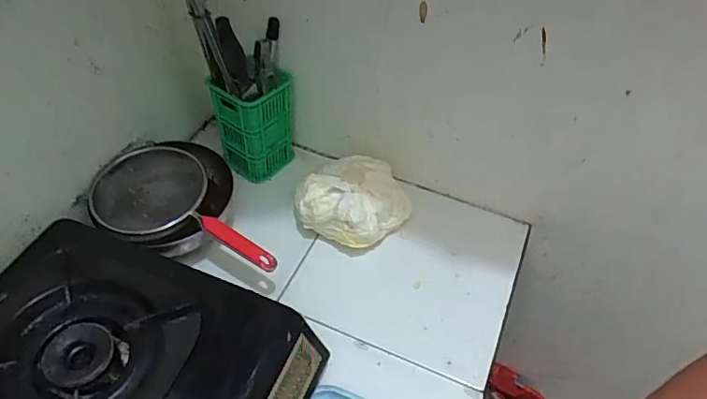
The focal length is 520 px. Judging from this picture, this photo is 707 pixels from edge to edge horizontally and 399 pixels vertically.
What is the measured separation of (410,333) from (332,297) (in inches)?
4.74

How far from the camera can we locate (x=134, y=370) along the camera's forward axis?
1.830ft

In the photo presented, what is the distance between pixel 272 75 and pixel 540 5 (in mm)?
415

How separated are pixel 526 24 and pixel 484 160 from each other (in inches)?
9.51

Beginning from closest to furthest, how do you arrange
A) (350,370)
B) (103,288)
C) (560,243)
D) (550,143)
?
(103,288) → (350,370) → (550,143) → (560,243)

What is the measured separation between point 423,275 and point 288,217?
0.24 m

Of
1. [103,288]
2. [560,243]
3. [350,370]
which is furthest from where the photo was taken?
[560,243]

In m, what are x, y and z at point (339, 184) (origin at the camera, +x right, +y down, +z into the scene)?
(-0.022, -0.023, 0.778)

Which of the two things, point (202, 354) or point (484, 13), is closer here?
point (202, 354)

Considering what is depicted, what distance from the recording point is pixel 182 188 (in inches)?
31.22

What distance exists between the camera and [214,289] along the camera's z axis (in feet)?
1.99

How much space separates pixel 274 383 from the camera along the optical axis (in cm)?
57.0

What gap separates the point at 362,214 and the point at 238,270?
0.20 meters

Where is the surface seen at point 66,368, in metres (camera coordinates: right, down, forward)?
(-0.301, 0.177, 0.549)

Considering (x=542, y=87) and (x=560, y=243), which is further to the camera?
(x=560, y=243)

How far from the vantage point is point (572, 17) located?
0.59m

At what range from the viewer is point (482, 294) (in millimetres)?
764

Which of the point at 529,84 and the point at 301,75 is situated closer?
the point at 529,84

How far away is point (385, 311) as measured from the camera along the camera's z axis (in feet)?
2.43

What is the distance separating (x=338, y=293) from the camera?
0.76 meters

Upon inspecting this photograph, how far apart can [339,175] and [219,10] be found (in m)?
0.37

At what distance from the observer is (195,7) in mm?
708

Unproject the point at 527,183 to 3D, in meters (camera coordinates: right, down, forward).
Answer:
(0.274, -0.026, 0.824)
